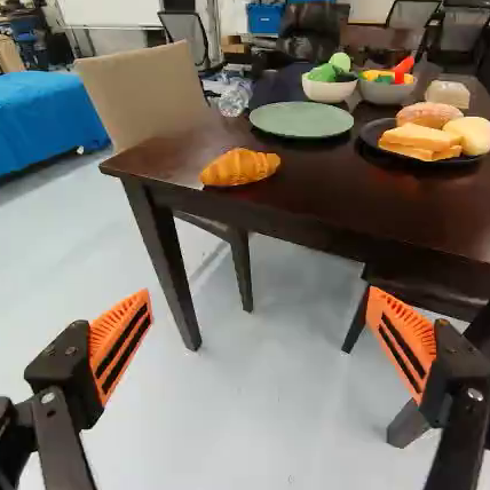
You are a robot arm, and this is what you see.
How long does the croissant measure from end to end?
12.6 cm
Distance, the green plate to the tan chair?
59.5 cm
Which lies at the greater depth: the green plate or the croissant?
the green plate
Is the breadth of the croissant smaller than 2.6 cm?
no
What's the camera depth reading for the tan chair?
94.0 cm
